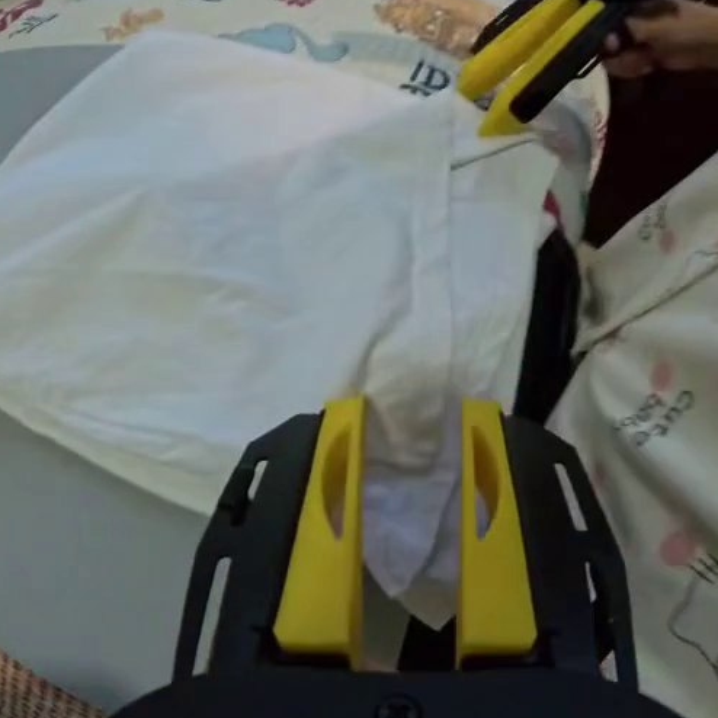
depth at the surface at <470, 714> (inches):
1.6
camera depth of the surface at <571, 641> (inches):
2.0
camera range to the surface at <297, 631> (inches):
2.4
depth at the surface at <494, 603> (inches):
2.4
true distance the surface at <494, 603> to the surface at <211, 689> (inches):
1.9
depth to the surface at <484, 600> (inches):
2.4
